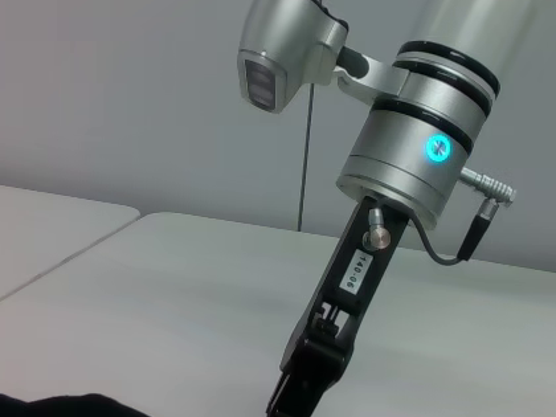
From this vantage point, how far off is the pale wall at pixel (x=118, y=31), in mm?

approx. 832 mm

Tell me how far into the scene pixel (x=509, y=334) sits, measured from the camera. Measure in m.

approx. 0.632 m

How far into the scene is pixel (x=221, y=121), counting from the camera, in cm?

approx. 83.6 cm

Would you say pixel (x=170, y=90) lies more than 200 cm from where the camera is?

no

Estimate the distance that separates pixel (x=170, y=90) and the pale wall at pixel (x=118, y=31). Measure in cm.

approx. 7.9 cm

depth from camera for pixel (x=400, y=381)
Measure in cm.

approx. 54.1 cm

